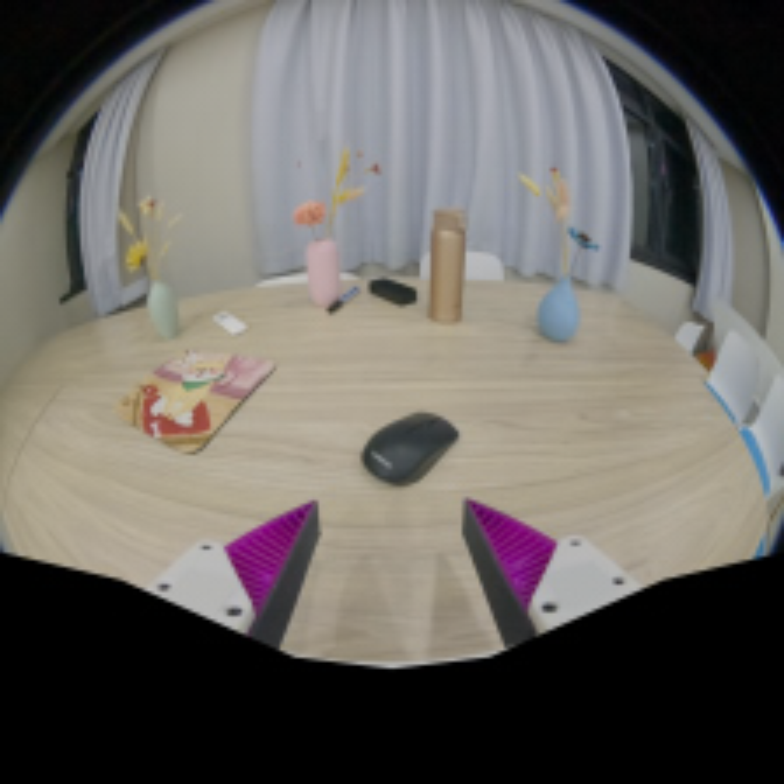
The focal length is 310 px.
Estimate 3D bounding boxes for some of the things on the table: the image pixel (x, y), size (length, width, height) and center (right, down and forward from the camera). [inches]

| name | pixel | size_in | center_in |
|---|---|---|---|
| black computer mouse | [407, 449] | [3.6, 2.1, 1.3] | [0.8, 2.2, 11.6] |

